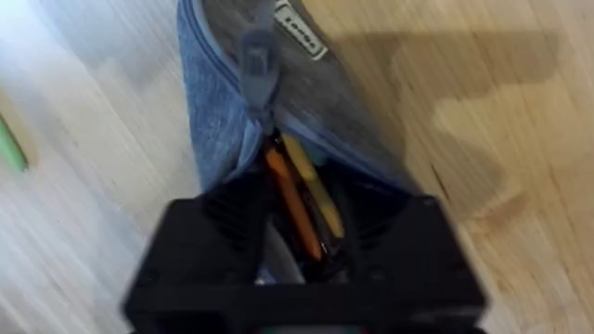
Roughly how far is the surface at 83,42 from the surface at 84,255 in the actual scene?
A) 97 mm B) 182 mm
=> B)
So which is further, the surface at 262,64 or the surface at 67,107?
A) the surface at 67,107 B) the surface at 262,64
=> A)
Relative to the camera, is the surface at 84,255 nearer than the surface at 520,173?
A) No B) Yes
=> A)
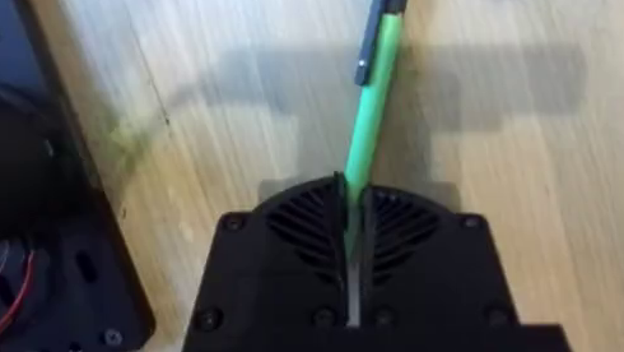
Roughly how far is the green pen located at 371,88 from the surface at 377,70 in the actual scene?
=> 8 mm
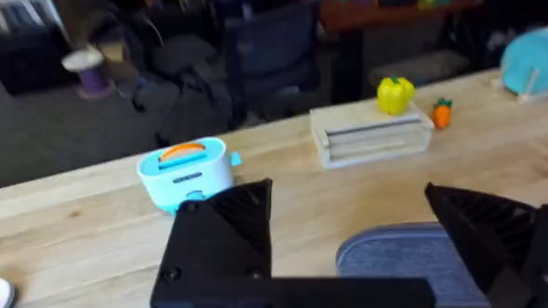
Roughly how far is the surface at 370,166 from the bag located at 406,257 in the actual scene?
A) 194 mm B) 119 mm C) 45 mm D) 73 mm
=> A)
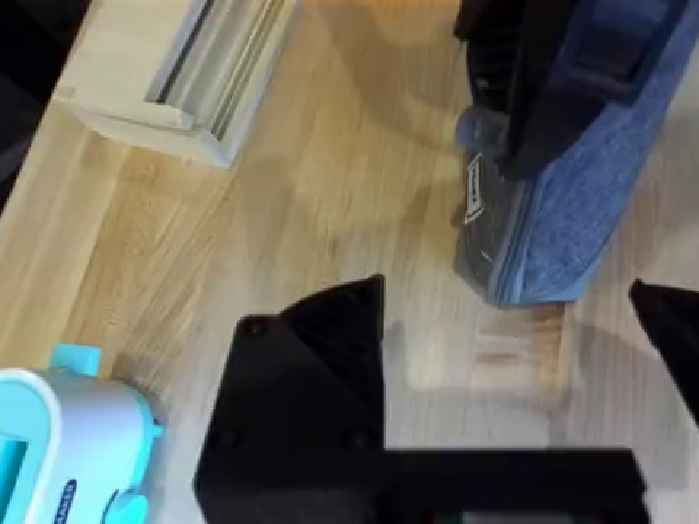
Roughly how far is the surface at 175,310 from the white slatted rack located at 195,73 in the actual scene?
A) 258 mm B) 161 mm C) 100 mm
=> B)
